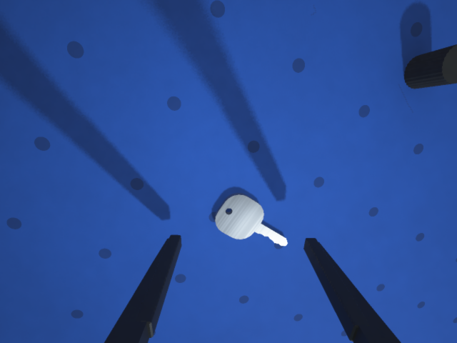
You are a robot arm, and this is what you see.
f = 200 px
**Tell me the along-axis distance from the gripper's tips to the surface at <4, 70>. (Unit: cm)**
0.8 cm.

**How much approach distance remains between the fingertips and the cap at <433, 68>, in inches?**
0.7 in.

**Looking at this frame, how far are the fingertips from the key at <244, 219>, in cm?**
1.3 cm.

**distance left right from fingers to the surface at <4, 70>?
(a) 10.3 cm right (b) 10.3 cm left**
b

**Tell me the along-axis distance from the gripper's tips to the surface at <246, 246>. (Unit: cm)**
1.3 cm.

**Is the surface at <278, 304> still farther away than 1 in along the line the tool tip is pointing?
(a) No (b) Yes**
a

